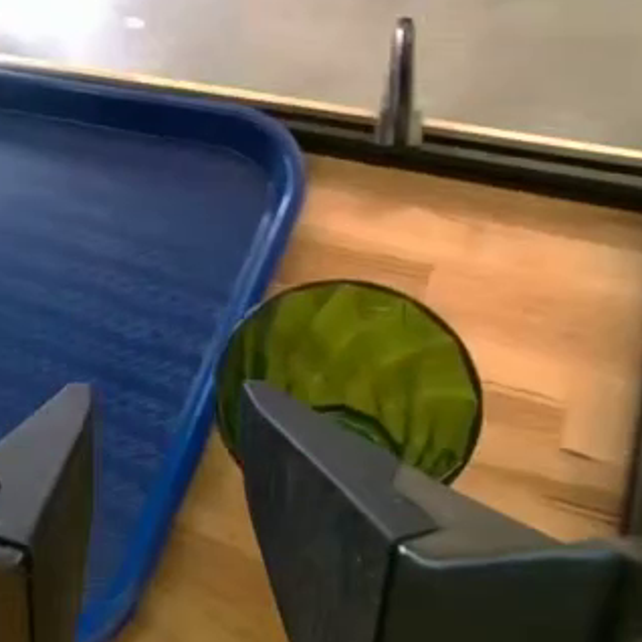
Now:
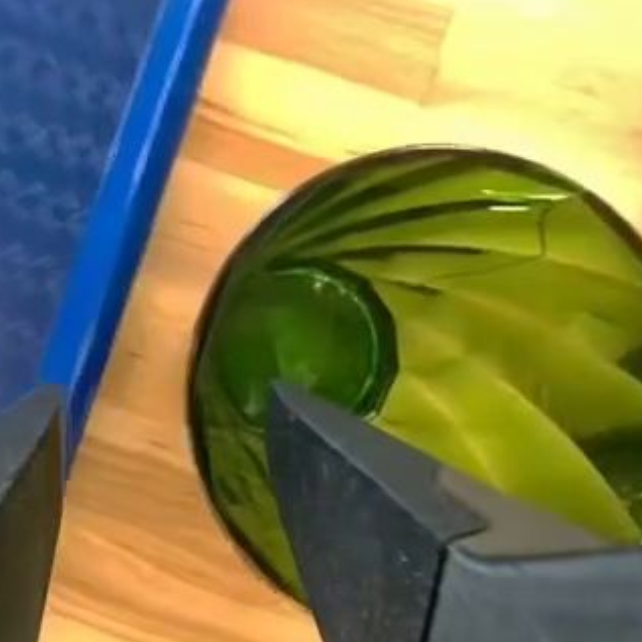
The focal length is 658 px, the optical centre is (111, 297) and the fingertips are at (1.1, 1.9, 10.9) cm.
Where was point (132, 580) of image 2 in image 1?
out of view
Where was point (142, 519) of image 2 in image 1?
[223, 595]
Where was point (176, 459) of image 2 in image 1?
[247, 548]
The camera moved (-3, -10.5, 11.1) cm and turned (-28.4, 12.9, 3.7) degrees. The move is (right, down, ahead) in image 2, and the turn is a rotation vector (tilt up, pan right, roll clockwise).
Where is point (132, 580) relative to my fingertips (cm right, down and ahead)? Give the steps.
Same point in image 1: out of view, so can't triangulate
Depth ≈ 23.2 cm
Right of the camera = (x - centre x) × depth / focal length = (132 - 111) × 23.2 / 658 = 0.7 cm
Down from the camera = (y - centre y) × depth / focal length = (580 - 297) × 23.2 / 658 = 10.0 cm
From the fingertips = (right, down, depth) - fingertips = (0.7, 10.0, 23.2) - (1.1, 1.9, 10.9) = (-0.4, 8.1, 12.3) cm
Would closing now pinch that exact spot? no
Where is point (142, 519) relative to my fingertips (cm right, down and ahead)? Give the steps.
Same point in image 1: (223, 595)
Lens distortion: small
Corrected for the turn = (223, 595) rotated by (28.4, -12.9, -3.7) degrees = (75, 246)
Disparity in y = 246 - 519 = -273 px
Pixels from centre = 246 - 297 = -51 px
Depth = (focal length × move down - pixels from centre × move ahead) / disparity = (658 × (-10.5) - (-51) × 11.1) / (-273) = (-6909 - (-566.1)) / (-273) = -6342.9 / (-273) = 23.2 cm
Right of the camera = (x - centre x) × depth / focal length = (142 - 111) × 23.2 / 658 = 1.1 cm
Down from the camera = (y - centre y) × depth / focal length = (519 - 297) × 23.2 / 658 = 7.8 cm
From the fingertips = (right, down, depth) - fingertips = (1.1, 7.8, 23.2) - (1.1, 1.9, 10.9) = (0.0, 5.9, 12.3) cm
Would closing now pinch that exact spot? no
